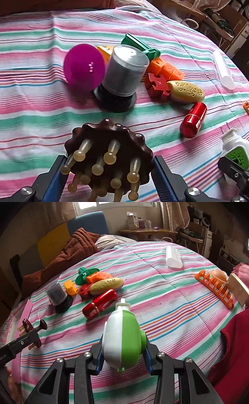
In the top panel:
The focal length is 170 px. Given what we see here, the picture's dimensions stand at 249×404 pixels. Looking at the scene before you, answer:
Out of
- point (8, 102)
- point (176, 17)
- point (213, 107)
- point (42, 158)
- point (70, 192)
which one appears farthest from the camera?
point (176, 17)

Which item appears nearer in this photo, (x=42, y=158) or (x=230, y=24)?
(x=42, y=158)

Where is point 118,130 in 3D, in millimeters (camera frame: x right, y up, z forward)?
(-4, -18, 102)

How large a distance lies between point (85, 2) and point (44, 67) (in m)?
0.246

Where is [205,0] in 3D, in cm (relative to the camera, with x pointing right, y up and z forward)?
(80.9, 99.5, 129.0)

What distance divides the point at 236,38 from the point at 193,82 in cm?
199.7

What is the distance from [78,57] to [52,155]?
11.3 centimetres

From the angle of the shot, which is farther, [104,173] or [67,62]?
[67,62]

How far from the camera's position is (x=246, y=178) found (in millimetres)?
132

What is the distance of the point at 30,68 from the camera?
192mm

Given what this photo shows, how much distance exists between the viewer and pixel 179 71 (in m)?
0.282

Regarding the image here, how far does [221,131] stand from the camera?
25.4cm

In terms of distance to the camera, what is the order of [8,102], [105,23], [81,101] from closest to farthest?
[8,102]
[81,101]
[105,23]

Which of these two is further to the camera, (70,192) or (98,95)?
(98,95)

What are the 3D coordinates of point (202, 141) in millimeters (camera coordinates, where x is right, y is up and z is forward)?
(115, -56, 221)

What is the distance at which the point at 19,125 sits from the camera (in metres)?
0.139

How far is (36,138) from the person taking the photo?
5.45 inches

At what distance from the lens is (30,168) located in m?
0.118

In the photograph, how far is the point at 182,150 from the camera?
19.5cm

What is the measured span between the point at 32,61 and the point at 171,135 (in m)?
0.210

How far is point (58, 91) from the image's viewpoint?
0.180 metres

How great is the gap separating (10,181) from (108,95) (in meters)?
0.135

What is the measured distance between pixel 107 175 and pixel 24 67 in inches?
6.91
